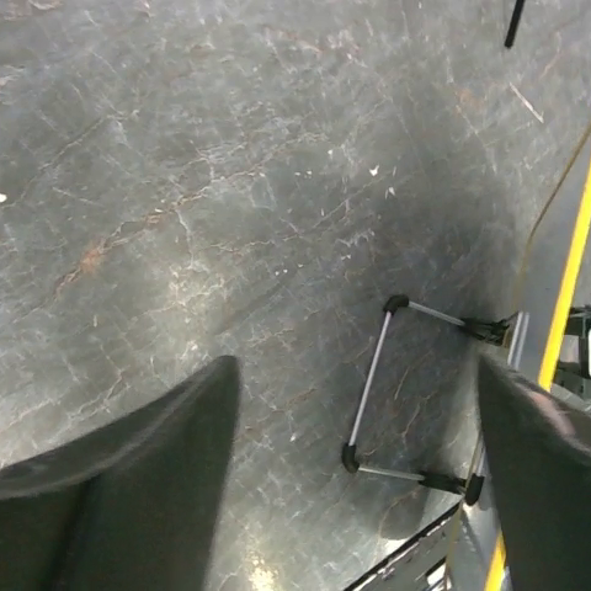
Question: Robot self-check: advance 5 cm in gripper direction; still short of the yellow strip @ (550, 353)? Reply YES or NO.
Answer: YES

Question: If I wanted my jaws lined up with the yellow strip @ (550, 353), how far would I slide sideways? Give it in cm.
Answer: 10.3 right

